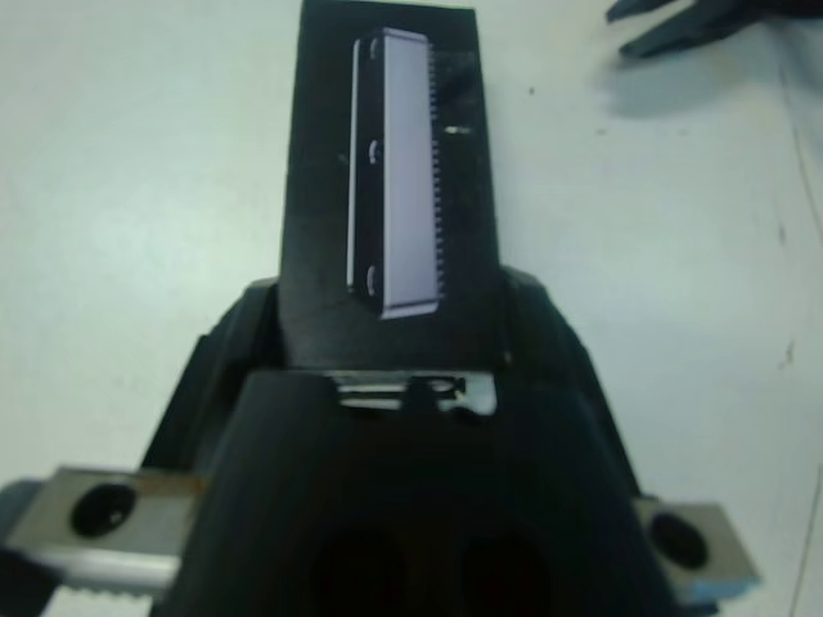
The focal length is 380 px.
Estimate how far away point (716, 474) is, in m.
0.140
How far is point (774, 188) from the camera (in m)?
0.153
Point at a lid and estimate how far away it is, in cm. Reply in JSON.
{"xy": [387, 129], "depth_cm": 10.2}
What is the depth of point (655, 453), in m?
0.139
